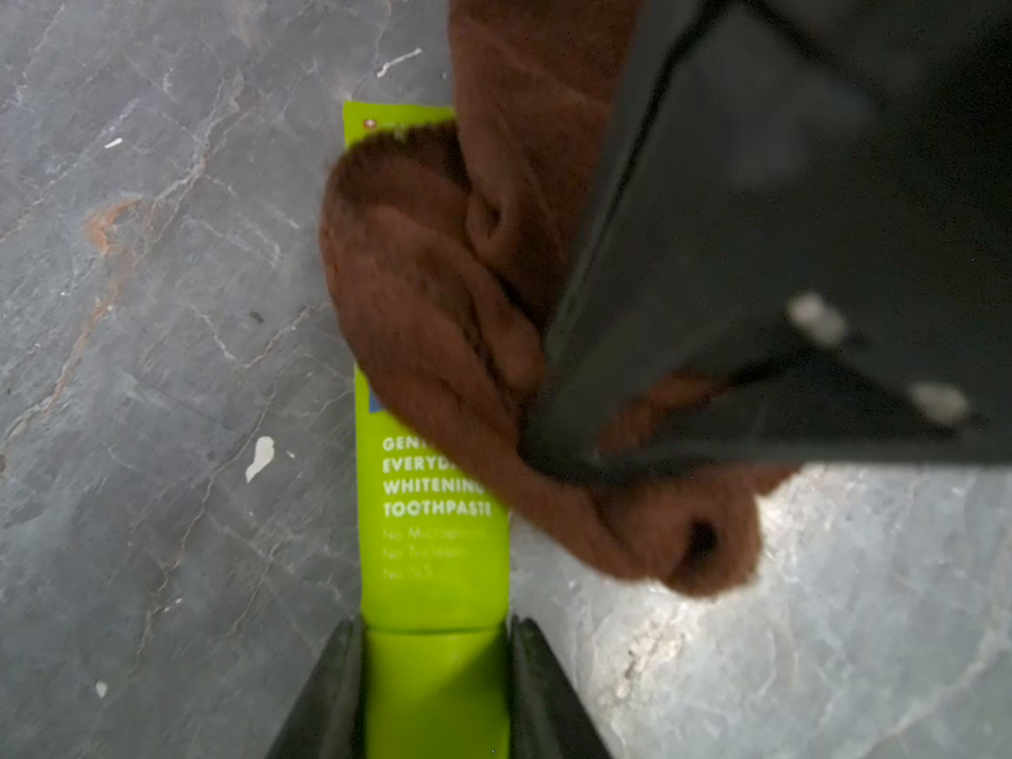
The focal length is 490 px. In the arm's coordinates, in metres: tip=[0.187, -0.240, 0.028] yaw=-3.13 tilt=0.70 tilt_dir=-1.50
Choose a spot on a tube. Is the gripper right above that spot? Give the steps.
Tube: pixel (424, 566)
Going straight down, the gripper lands at: (435, 641)
Gap right in the picture ≈ -0.002 m
Gap up in the picture ≈ 0.014 m
Picture right, in the arm's axes = (cos(yaw), sin(yaw)) = (cos(-3.13), sin(-3.13)) = (-1.000, -0.012)
Picture up, in the arm's axes = (-sin(yaw), cos(yaw)) = (0.012, -1.000)
Move = gap right × picture right + gap up × picture up = -0.002 × (-1.000, -0.012) + 0.014 × (0.012, -1.000) = (0.002, -0.014) m
Goal = tip + move = (0.187, -0.240) + (0.002, -0.014) = (0.189, -0.254) m
Distance to move = √(0.002² + (-0.014)²) = 0.014 m
Lined up (within 0.02 m)? 0.014 < 0.02, so yes
